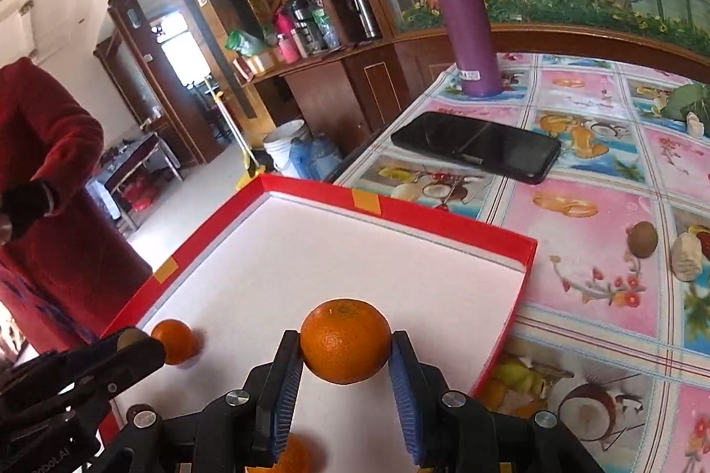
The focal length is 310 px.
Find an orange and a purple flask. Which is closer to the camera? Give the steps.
Orange: pixel (346, 340), depth ≈ 10.9 cm
Purple flask: pixel (467, 23), depth ≈ 29.7 cm
Compare the depths: 10.9 < 29.7
Answer: orange
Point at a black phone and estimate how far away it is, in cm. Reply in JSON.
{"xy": [477, 145], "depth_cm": 26.1}
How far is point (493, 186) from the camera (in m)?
0.236
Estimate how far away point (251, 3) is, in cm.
149.5
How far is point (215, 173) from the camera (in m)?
2.946
